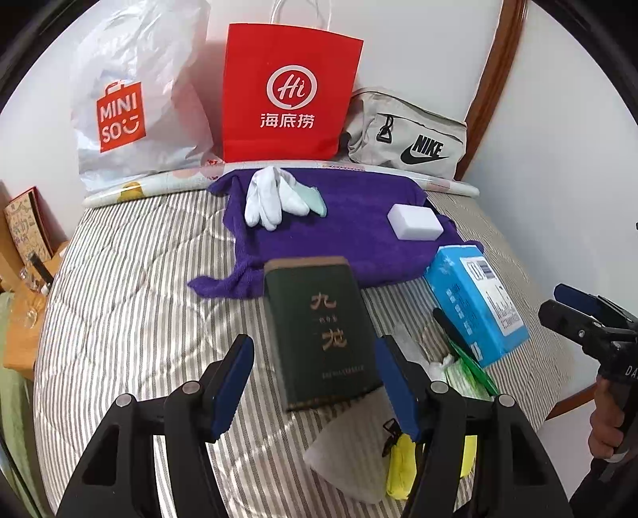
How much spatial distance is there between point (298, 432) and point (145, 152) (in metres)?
0.40

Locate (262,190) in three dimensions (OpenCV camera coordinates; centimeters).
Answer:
(-6.0, -9.9, 26.8)

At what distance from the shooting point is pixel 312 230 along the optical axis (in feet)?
1.07

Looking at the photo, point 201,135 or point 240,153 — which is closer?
point 201,135

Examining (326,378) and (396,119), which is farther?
(396,119)

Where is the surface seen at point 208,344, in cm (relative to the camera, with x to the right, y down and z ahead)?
(-10.1, 6.4, 21.2)

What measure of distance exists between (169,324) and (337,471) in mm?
209

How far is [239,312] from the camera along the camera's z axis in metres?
0.24

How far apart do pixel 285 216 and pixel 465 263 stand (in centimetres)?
24.8

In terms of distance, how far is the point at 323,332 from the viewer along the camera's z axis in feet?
0.57

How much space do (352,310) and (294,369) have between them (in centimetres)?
6.6

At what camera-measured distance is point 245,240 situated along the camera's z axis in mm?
251

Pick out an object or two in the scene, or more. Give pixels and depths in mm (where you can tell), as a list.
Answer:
- white plastic bag (135, 99)
- dark green box (323, 330): 175 mm

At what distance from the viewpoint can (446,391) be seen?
70mm

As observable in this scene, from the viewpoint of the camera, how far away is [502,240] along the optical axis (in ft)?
1.54

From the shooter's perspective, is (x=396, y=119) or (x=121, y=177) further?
(x=396, y=119)

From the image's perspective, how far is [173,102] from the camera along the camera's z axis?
0.23m

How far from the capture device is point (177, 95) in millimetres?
232
